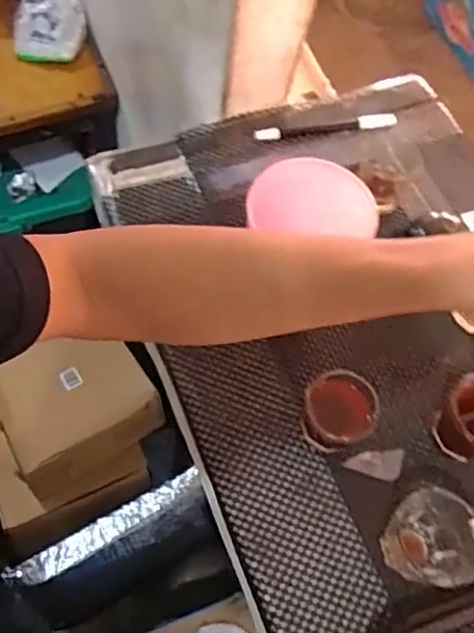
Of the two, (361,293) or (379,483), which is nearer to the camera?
(361,293)

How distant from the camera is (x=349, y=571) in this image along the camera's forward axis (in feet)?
1.503

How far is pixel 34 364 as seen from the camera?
3.456 feet

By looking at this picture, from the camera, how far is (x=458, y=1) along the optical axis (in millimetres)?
1997

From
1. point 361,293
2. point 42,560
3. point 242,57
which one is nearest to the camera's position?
point 361,293

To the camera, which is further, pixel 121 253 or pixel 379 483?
pixel 379 483

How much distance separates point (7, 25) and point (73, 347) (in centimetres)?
54.3

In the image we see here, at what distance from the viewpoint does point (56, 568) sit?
3.163 ft

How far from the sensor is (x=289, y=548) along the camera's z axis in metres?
0.461

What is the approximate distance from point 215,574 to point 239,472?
970mm

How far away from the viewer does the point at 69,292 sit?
0.328 meters

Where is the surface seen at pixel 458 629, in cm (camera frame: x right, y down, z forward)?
(13.6, 19.5, 40.6)

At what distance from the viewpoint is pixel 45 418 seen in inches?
39.53

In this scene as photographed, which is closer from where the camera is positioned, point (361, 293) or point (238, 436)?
point (361, 293)

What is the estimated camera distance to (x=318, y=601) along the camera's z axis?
0.446 metres

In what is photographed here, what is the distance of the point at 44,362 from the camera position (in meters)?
1.059

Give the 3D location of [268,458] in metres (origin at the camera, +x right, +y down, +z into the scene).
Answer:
(0.022, 0.110, 0.487)

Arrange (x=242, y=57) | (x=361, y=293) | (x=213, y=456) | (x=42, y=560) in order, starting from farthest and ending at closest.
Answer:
(x=42, y=560) > (x=242, y=57) > (x=213, y=456) > (x=361, y=293)

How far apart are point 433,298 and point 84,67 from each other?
0.866 metres

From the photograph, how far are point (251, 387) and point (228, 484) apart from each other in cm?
8.0

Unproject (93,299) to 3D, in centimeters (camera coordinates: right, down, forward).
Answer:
(-8.0, -0.9, 33.5)

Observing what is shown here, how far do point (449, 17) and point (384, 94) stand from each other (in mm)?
1624

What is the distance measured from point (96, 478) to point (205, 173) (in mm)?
635
